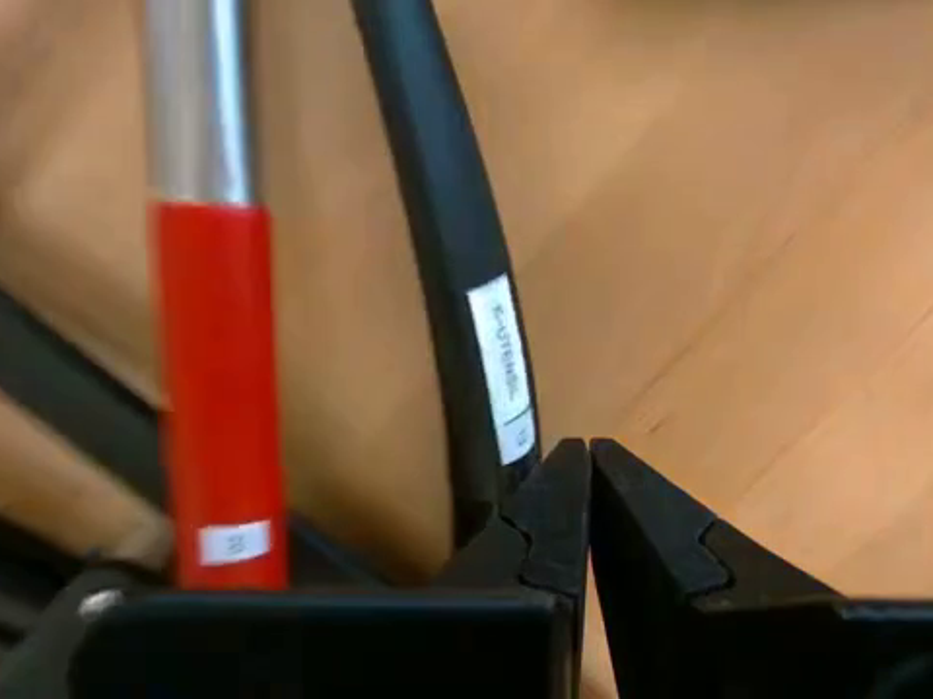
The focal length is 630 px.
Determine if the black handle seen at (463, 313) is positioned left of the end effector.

Yes

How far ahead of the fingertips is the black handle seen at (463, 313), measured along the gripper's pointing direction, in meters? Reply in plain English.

The forward distance from the fingertips along the gripper's pointing direction to the black handle seen at (463, 313) is 0.021 meters.

